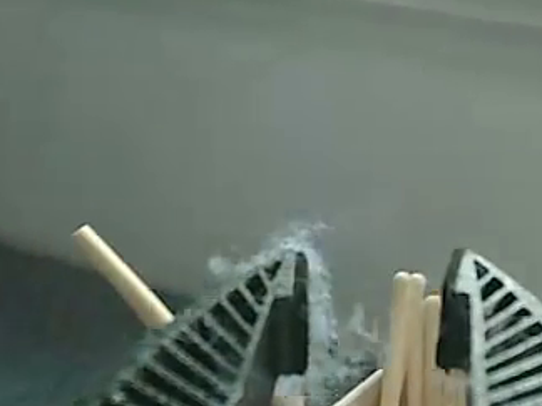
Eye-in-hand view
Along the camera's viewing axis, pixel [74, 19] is 512 mm out.
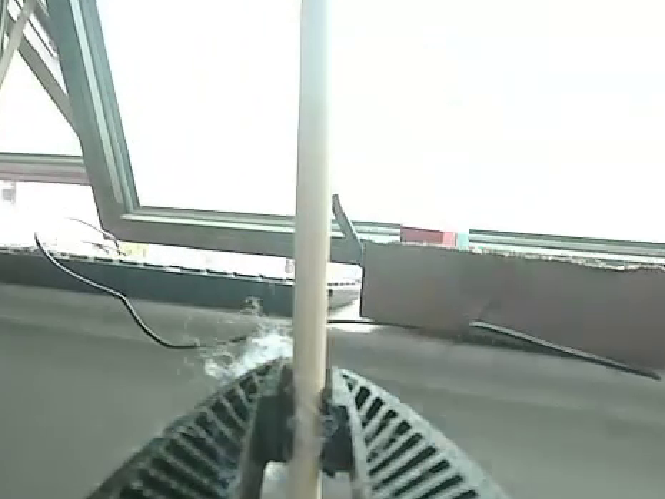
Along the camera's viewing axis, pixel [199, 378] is 449 mm out.
